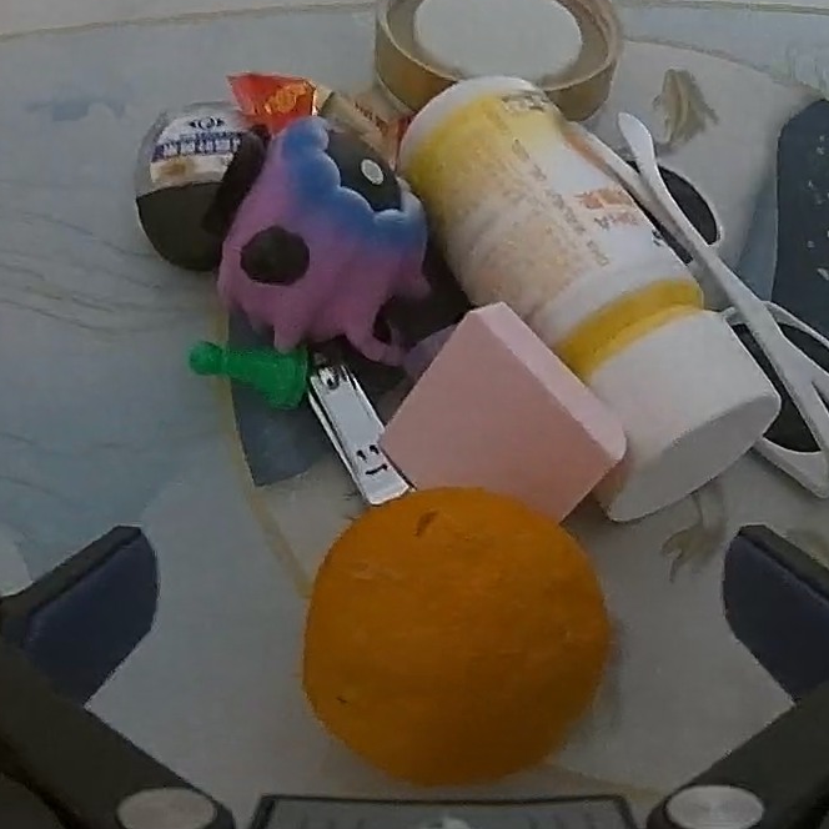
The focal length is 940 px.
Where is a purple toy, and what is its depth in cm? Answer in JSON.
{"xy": [323, 240], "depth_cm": 18.8}
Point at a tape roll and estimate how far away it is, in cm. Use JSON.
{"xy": [406, 54], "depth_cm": 26.5}
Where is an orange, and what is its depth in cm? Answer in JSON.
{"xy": [455, 617], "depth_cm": 14.0}
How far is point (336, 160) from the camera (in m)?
0.195
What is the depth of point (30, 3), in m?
0.303
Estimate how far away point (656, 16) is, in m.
0.324
